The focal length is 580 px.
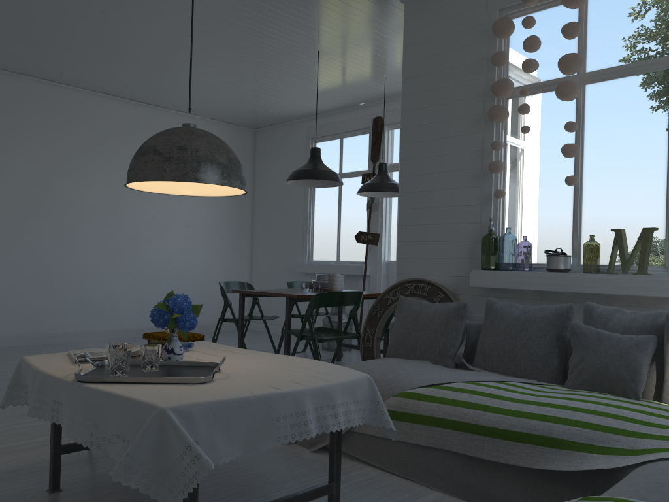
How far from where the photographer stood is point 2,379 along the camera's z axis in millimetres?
5729

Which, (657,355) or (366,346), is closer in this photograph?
(657,355)

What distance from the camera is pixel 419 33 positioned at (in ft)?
17.0

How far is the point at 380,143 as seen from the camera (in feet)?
27.8

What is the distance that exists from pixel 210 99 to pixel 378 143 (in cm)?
264

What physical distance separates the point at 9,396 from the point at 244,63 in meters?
5.26

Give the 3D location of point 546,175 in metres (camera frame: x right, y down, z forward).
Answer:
(1.61, -0.65, 4.40)

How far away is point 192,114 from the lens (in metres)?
9.68

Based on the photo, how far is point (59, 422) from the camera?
254 cm

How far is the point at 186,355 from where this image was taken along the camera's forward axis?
3.20 m

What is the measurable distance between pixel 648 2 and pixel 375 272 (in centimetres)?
522

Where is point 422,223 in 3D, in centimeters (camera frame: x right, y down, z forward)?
(78, -33, 511)

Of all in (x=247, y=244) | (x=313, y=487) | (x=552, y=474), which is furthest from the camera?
(x=247, y=244)

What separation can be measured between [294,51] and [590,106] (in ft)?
11.9

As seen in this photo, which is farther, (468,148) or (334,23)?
(334,23)

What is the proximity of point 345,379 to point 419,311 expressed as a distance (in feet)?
5.99

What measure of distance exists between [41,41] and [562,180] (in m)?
5.85

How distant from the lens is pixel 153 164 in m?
2.65

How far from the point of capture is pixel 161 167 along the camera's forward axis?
104 inches

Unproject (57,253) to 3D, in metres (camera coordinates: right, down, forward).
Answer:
(-3.93, -0.11, 8.20)

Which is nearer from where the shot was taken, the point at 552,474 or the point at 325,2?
the point at 552,474

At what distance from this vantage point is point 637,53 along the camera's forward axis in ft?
13.0

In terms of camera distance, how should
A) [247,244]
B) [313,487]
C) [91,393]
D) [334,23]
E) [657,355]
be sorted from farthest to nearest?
1. [247,244]
2. [334,23]
3. [657,355]
4. [313,487]
5. [91,393]
